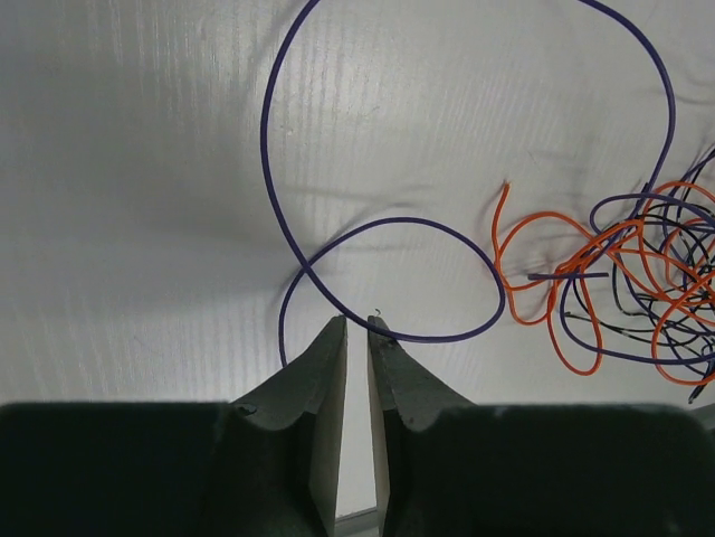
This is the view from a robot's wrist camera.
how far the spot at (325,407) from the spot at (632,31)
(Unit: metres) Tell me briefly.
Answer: About 0.184 metres, straight-line.
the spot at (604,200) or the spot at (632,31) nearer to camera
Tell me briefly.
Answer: Closer: the spot at (632,31)
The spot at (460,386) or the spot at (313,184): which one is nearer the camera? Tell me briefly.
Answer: the spot at (313,184)
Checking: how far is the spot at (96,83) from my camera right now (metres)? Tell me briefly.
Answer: About 0.113 metres from the camera.
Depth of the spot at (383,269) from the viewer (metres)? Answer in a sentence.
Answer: It's 0.176 metres away.
